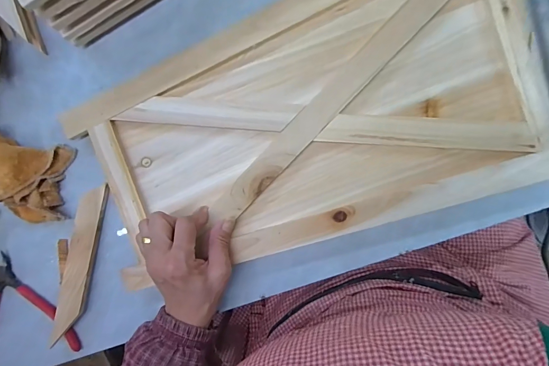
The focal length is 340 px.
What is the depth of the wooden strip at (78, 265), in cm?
38.3
